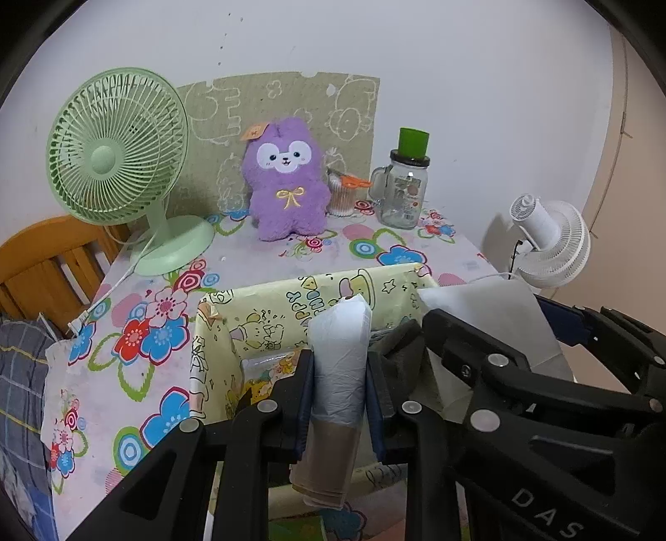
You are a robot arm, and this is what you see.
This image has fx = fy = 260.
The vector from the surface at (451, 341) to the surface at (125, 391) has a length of 31.6 cm.
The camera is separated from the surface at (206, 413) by 11.9 cm.
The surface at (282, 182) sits 38.5 cm from the camera.
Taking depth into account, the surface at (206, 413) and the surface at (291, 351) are 12.5 cm apart.
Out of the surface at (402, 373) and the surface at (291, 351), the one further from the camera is the surface at (291, 351).
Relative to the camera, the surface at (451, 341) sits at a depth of 8.7 cm.
